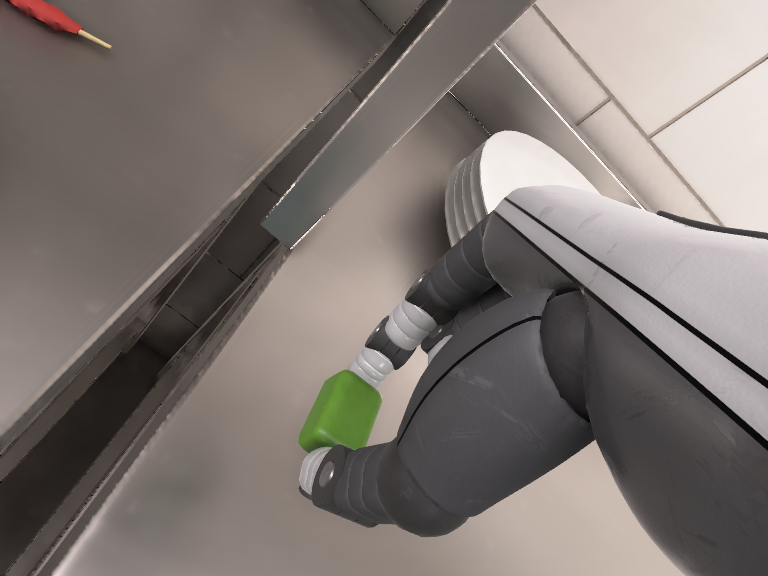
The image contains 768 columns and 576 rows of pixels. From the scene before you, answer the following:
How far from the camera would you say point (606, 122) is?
549mm

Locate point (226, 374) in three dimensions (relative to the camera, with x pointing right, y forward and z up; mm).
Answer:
(-73, 236, -40)

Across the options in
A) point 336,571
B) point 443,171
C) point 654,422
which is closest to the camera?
point 654,422

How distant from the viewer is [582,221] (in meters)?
0.096

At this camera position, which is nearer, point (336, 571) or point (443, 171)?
point (336, 571)

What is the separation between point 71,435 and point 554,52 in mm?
1014

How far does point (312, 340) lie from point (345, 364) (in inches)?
0.92

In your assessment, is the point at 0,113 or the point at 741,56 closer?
the point at 0,113

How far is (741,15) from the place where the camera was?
45.8 centimetres

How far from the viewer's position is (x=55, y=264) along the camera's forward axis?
211mm

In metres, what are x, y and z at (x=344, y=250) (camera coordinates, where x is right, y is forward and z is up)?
(-0.026, 0.327, 0.024)

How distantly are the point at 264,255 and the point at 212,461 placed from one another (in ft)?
2.110

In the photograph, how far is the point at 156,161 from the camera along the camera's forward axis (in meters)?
0.267

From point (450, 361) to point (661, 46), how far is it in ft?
1.752

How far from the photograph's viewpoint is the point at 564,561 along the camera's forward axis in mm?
321

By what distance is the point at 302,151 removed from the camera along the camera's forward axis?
683mm

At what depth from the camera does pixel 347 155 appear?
0.245 metres

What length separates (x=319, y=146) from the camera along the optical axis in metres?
0.671

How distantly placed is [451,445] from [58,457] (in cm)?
106.1

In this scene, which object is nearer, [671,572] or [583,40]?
[671,572]

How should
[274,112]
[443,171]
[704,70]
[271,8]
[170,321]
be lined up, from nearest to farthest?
[274,112] → [271,8] → [443,171] → [704,70] → [170,321]

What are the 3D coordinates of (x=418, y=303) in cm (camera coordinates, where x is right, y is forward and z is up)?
(1.1, 16.8, -0.5)

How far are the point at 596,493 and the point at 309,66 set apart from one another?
396mm
